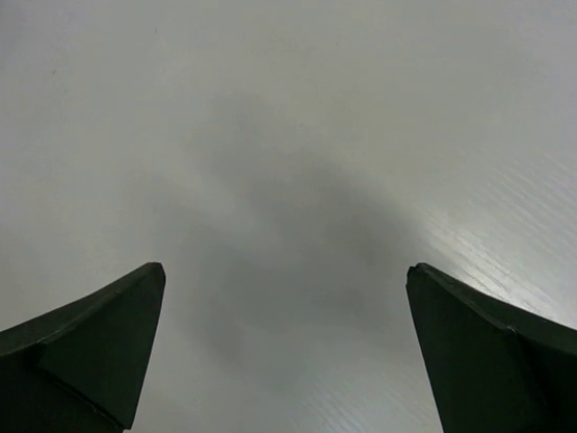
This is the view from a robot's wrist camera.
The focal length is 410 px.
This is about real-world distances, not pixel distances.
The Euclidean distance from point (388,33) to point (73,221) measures 0.257m.
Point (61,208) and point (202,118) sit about 0.130m from each other.
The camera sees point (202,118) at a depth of 0.284m.
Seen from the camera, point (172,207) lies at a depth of 0.284m.
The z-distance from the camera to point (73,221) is 0.304m.
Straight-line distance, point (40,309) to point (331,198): 0.232m.
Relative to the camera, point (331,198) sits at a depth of 0.256m.
